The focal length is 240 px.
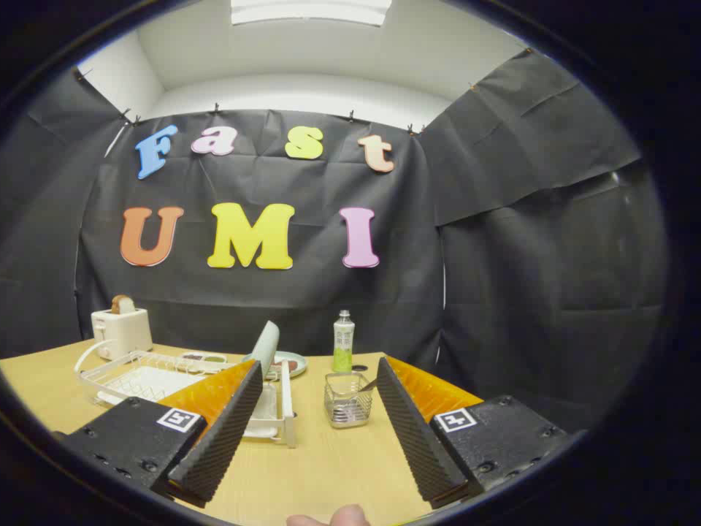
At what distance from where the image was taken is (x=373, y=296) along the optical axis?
980 millimetres

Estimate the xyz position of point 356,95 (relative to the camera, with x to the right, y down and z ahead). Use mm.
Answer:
(92, -1308, 1196)

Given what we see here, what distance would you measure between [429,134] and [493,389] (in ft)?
4.82

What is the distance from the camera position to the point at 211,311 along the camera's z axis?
29.80 inches

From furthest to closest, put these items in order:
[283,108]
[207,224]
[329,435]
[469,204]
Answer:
[283,108], [469,204], [207,224], [329,435]

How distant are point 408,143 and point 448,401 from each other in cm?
143.4

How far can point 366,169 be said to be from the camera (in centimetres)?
108.0

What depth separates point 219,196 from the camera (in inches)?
32.57

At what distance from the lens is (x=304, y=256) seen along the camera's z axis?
2.997ft

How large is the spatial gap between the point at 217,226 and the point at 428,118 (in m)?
1.57

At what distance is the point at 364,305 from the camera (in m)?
0.96

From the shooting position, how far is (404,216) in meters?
1.09

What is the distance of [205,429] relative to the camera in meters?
0.05

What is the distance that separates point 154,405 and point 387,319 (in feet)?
3.24

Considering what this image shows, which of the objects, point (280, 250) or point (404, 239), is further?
point (404, 239)

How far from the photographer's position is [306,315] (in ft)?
2.87

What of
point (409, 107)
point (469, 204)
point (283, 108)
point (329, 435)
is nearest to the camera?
point (329, 435)

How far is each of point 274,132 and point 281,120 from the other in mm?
117

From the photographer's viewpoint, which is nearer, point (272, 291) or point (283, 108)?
point (272, 291)

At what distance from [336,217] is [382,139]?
0.65 meters

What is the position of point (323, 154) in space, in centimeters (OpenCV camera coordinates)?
(-11.8, -60.6, 102.6)

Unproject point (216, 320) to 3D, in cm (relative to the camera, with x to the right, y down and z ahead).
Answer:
(-49.9, 24.8, 75.8)

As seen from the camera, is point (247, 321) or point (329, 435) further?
point (247, 321)
